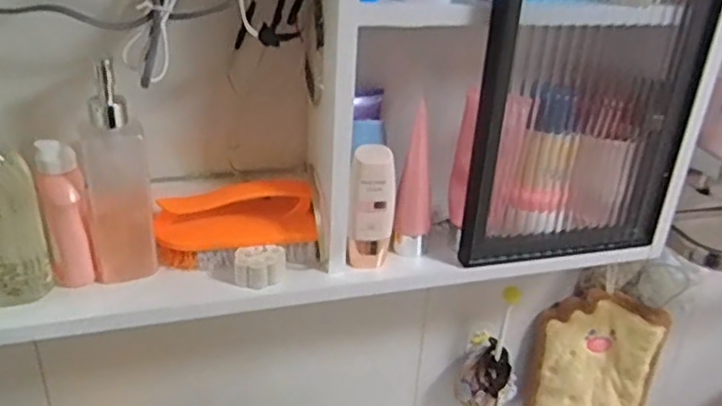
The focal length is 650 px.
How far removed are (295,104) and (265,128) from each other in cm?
3.4

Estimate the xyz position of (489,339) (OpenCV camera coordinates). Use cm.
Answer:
(15.1, 16.1, 76.3)

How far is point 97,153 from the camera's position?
49.1 centimetres

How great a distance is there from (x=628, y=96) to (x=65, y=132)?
1.555 ft

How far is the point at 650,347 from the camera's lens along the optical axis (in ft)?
2.463

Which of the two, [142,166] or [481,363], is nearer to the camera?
[142,166]

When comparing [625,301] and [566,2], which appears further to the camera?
[625,301]

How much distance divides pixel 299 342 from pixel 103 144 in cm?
37.4

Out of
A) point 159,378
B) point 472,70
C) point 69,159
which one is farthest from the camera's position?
point 159,378

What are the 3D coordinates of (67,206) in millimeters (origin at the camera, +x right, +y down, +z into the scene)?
(-222, 2, 496)

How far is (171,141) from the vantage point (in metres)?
0.567

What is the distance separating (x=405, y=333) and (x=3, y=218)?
460 millimetres

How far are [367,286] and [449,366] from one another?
0.266 m

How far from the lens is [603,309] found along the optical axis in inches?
29.88

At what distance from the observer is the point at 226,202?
0.550 metres

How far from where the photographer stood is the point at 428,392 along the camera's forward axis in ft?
2.662

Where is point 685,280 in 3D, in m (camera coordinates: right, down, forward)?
(0.366, 0.088, 0.727)

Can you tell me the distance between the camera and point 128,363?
697 millimetres

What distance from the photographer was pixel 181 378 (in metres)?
0.734

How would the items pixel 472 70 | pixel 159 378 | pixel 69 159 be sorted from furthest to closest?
1. pixel 159 378
2. pixel 472 70
3. pixel 69 159

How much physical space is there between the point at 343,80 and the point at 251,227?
0.152m

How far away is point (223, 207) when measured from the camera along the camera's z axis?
550 mm
